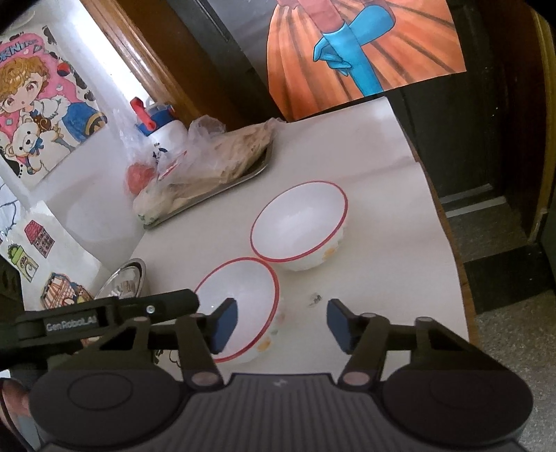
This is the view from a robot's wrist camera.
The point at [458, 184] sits 0.803 metres from the camera.
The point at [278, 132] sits 0.466 metres from the camera.
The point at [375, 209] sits 0.223 metres from the camera.
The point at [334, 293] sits 0.190 metres from the camera.
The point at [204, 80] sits 0.557 metres from the camera.
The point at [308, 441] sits 0.036 metres from the camera.
